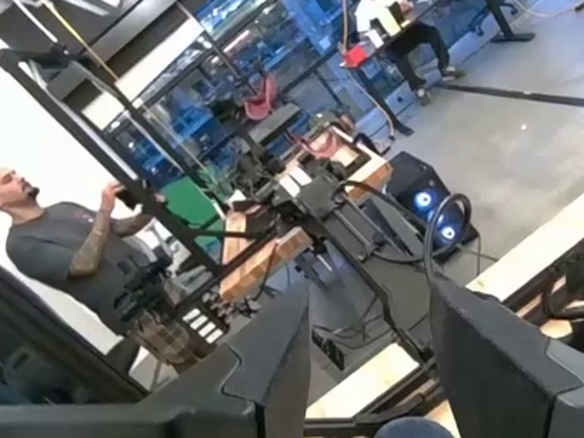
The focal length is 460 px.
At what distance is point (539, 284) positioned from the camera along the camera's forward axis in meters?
0.699

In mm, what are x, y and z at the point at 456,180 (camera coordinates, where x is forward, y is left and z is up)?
(3015, -1095, 257)

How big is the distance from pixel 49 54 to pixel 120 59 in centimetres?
292.4

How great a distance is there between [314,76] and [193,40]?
3.986 ft

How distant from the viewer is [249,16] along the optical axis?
4502 millimetres

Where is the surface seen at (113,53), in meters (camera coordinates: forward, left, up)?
(4.647, 1.697, 1.587)

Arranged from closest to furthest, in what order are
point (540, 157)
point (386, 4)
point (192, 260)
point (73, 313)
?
point (192, 260), point (540, 157), point (73, 313), point (386, 4)

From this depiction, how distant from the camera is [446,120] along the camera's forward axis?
3.927 m

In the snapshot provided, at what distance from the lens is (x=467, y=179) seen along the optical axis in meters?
2.929

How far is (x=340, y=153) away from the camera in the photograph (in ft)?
6.565

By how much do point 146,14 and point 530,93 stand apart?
3.499 meters

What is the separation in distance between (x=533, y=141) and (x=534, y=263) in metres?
2.320

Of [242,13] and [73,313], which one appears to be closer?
[73,313]

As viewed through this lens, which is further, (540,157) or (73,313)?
(73,313)

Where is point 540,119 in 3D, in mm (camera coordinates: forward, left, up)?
(2892, -1616, 652)

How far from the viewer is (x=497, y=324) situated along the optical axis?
79 millimetres

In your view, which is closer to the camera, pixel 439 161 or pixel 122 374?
pixel 122 374

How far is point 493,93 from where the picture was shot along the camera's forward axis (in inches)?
144.87

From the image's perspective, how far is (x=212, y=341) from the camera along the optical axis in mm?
1886

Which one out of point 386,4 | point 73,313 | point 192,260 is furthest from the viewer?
point 386,4

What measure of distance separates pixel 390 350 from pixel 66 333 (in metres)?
0.536

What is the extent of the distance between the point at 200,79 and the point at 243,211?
2970 mm

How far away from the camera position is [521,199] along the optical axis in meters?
2.380
